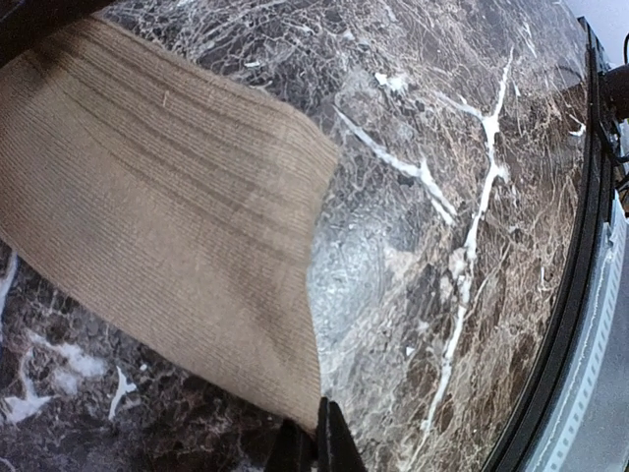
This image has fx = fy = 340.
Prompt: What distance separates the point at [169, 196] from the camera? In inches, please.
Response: approx. 3.8 in

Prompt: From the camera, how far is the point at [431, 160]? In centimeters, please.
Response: approx. 14.0 cm

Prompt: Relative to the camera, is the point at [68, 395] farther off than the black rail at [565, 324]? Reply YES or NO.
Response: NO

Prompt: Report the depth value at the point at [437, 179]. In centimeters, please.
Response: approx. 14.0 cm

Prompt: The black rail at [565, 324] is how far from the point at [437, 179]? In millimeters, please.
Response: approx. 156 mm

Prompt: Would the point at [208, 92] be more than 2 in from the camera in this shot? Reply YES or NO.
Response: YES

